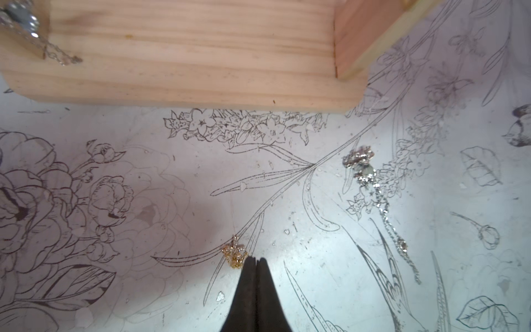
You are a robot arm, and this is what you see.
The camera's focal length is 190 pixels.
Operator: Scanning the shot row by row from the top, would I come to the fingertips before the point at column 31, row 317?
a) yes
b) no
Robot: a
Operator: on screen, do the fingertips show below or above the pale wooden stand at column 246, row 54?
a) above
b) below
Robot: b
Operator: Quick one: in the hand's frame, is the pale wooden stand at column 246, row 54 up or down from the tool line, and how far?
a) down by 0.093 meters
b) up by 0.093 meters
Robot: b
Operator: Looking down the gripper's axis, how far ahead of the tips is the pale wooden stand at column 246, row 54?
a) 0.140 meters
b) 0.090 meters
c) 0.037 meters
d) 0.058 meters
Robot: b
